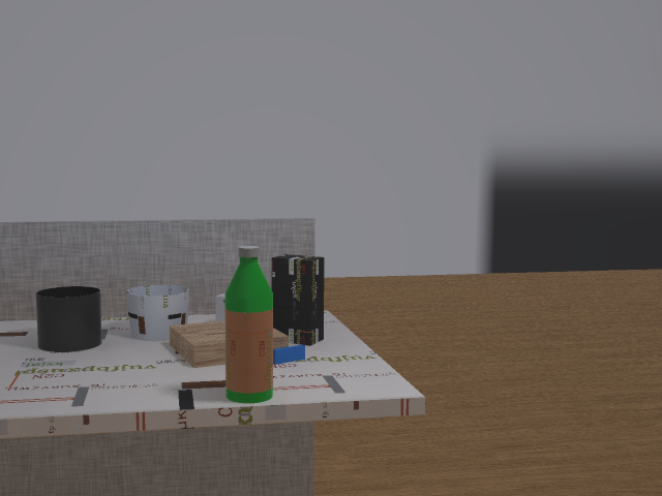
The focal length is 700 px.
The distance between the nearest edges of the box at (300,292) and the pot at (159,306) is 16.7 cm.
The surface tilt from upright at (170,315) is 4 deg.
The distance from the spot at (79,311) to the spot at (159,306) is 14.9 cm.
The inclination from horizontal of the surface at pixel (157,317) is 85 deg.
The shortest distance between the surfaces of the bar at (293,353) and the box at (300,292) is 8.2 cm.
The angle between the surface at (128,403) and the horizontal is 0 deg.
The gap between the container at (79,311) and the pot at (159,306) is 5.3 cm.
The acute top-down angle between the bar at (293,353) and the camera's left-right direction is 37 deg.
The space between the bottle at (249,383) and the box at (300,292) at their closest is 26.1 cm.
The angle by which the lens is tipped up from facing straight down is 83 deg.
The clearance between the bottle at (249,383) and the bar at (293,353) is 12.8 cm.
